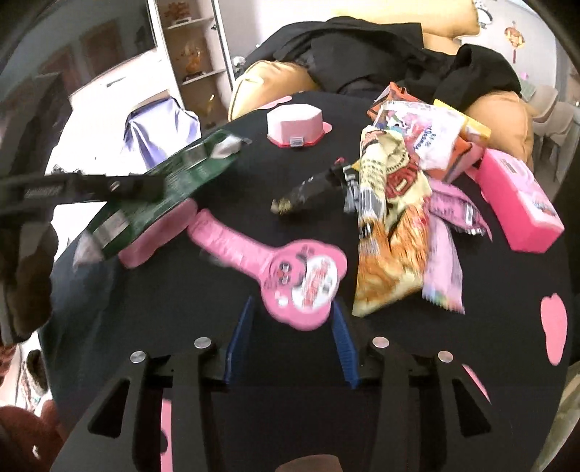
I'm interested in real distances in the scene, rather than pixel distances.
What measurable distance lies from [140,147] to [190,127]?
39.0 centimetres

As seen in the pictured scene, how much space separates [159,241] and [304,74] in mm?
540

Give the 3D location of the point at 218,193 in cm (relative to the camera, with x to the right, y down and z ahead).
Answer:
(-6.8, -4.8, 20.0)

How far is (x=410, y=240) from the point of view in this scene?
11.2cm

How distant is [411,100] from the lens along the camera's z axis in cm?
18.5

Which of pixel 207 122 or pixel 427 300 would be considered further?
pixel 207 122

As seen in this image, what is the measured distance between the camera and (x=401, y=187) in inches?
5.08

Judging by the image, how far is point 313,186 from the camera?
15.8cm

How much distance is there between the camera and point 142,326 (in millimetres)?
126

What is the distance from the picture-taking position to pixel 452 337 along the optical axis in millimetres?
105

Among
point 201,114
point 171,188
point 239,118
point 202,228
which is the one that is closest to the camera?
point 171,188

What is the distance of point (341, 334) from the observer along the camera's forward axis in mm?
94

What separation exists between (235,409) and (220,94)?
2017 mm

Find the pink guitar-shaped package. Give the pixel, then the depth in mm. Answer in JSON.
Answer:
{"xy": [290, 276], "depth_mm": 124}

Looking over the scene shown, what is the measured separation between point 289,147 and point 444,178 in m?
0.171

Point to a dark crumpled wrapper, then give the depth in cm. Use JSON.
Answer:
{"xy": [312, 191], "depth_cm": 15.8}

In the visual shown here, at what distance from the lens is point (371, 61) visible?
1.122 feet

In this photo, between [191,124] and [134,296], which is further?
[191,124]

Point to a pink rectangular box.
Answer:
(518, 207)

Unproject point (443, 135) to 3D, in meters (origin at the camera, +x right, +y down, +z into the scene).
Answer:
(0.117, -0.083, 0.127)
